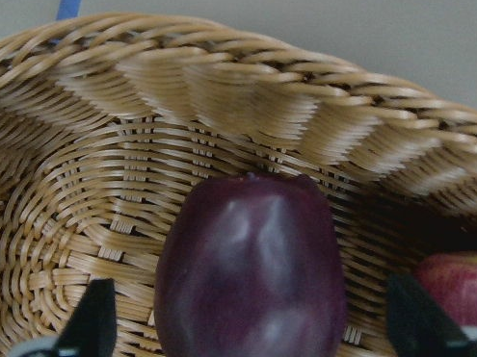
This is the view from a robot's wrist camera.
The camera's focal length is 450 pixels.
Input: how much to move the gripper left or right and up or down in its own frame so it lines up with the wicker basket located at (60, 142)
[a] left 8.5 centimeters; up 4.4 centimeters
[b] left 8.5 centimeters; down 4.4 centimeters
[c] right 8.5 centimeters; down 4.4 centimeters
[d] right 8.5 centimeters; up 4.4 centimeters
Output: [a]
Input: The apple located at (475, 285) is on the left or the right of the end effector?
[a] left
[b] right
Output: [b]
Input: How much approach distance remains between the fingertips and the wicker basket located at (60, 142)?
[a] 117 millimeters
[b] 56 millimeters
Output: [b]
